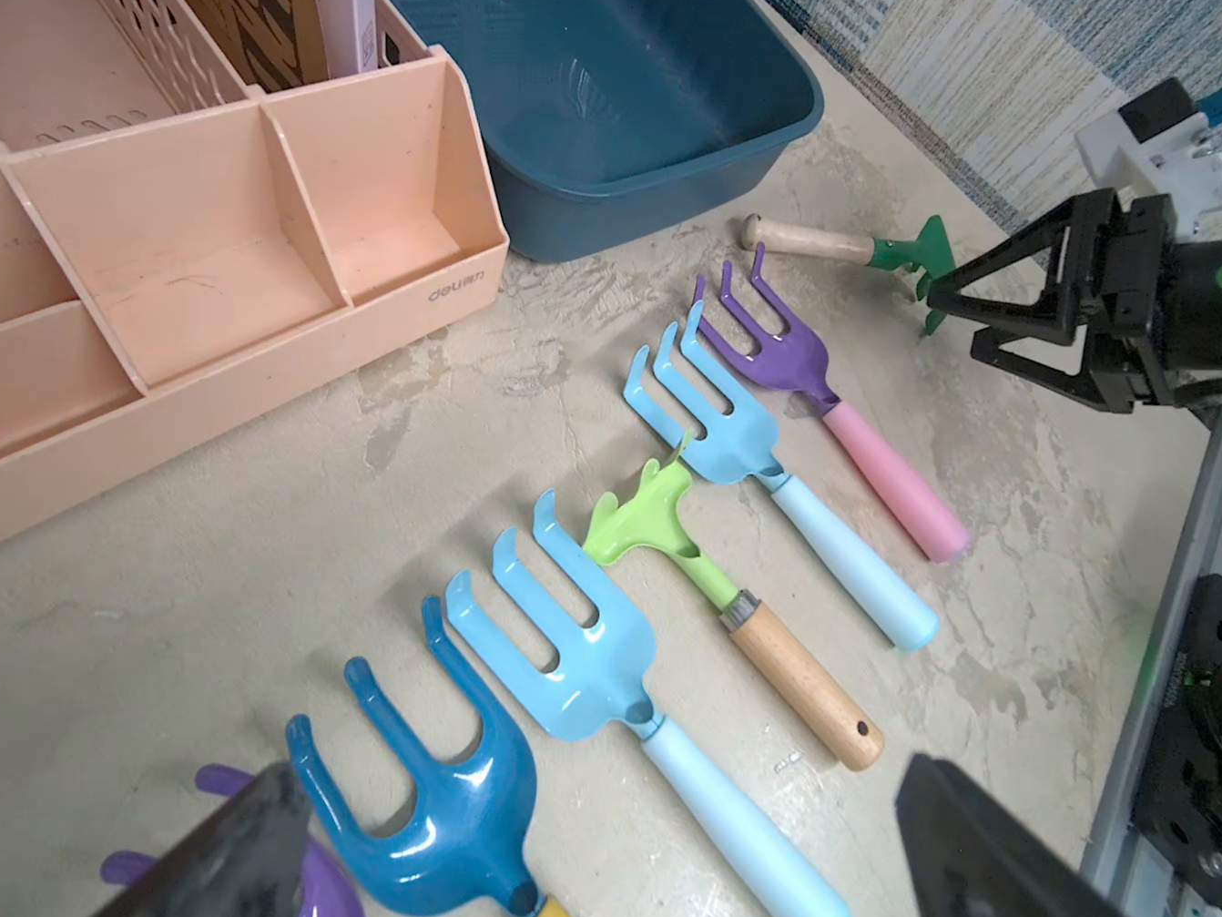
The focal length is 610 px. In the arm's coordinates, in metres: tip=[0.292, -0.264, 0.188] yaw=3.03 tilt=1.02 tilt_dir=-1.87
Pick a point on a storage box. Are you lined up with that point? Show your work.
Storage box: pixel (164, 241)
Where the gripper would land if lowered vertically: (488, 810)
Gap right in the image ≈ -0.149 m
Gap up in the image ≈ 0.181 m
Image right, in the arm's axes = (cos(yaw), sin(yaw)) = (cos(3.03), sin(3.03)) = (-0.994, 0.111)
Image up, in the arm's axes = (-sin(yaw), cos(yaw)) = (-0.111, -0.994)
Move = gap right × image right + gap up × image up = -0.149 × (-0.994, 0.111) + 0.181 × (-0.111, -0.994) = (0.128, -0.196) m
Goal = tip + move = (0.292, -0.264) + (0.128, -0.196) = (0.420, -0.460) m
Length of the move = √(0.128² + (-0.196)²) = 0.234 m
Lined up (within 0.02 m)? 0.234 ≥ 0.02, so no
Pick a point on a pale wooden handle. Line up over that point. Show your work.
Pale wooden handle: pixel (765, 639)
Where the gripper would land if lowered vertically: (488, 810)
Gap right in the image ≈ 0.119 m
Gap up in the image ≈ 0.065 m
Image right, in the arm's axes = (cos(yaw), sin(yaw)) = (cos(3.03), sin(3.03)) = (-0.994, 0.111)
Image up, in the arm's axes = (-sin(yaw), cos(yaw)) = (-0.111, -0.994)
Move = gap right × image right + gap up × image up = 0.119 × (-0.994, 0.111) + 0.065 × (-0.111, -0.994) = (-0.126, -0.051) m
Goal = tip + move = (0.292, -0.264) + (-0.126, -0.051) = (0.166, -0.315) m
Length of the move = √((-0.126)² + (-0.051)²) = 0.136 m
Lined up already (within 0.02 m)? 0.136 ≥ 0.02, so no
